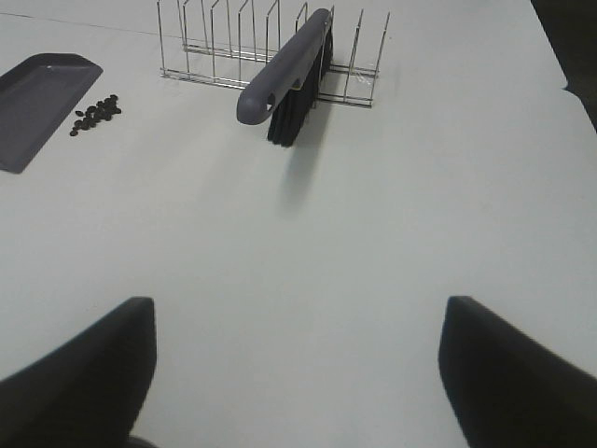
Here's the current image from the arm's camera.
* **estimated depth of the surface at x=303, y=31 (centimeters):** 55.1
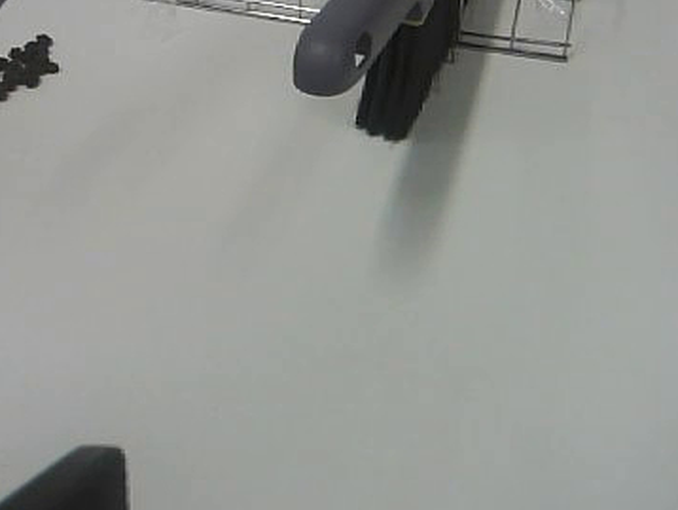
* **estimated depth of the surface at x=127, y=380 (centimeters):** 44.6
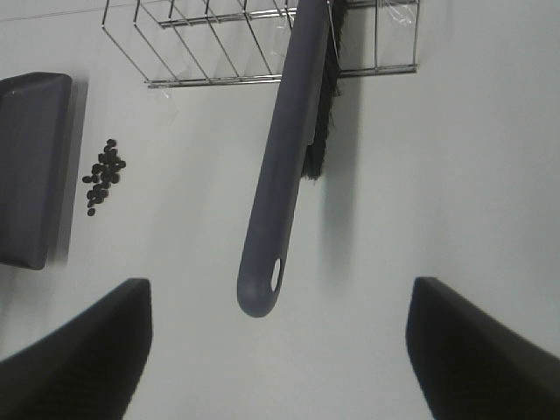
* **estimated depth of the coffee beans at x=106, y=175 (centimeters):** 49.4
